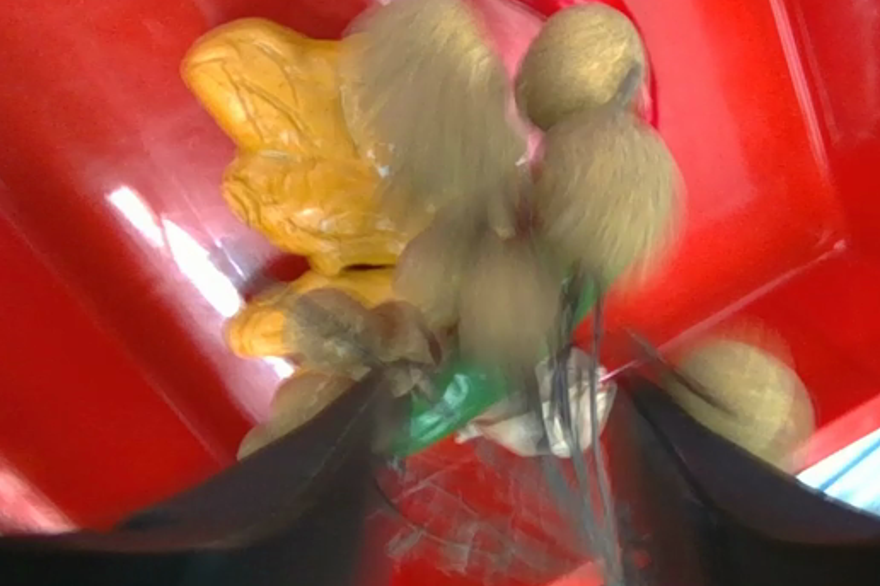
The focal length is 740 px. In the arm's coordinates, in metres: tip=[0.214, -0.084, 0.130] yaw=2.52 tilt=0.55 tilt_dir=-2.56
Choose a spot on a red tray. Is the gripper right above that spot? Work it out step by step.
Red tray: at (28, 259)
Where the gripper would land: (503, 382)
Error right in the image ≈ -0.127 m
Error up in the image ≈ 0.000 m
Image right, in the arm's axes = (cos(yaw), sin(yaw)) = (cos(2.52), sin(2.52)) = (-0.813, 0.582)
Image up, in the arm's axes = (-sin(yaw), cos(yaw)) = (-0.582, -0.813)
Move = error right × image right + error up × image up = -0.127 × (-0.813, 0.582) + 0.000 × (-0.582, -0.813) = (0.103, -0.074) m
Target = tip + move = (0.214, -0.084) + (0.103, -0.074) = (0.317, -0.158) m
Length of the move = √(0.103² + (-0.074)²) = 0.127 m
Lined up (within 0.02 m)? 0.127 ≥ 0.02, so no
